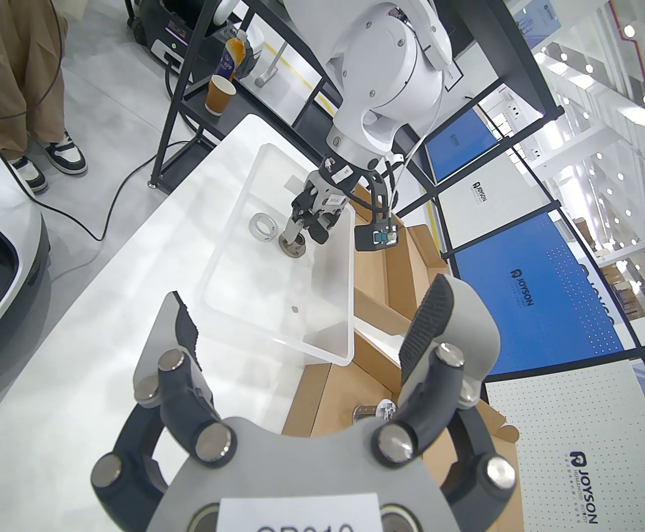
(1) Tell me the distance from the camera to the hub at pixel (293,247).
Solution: 0.419 metres
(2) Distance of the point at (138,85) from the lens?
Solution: 1.223 metres
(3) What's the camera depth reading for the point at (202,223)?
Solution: 0.339 metres
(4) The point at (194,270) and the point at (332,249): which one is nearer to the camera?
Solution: the point at (194,270)
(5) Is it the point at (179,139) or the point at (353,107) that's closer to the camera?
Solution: the point at (353,107)
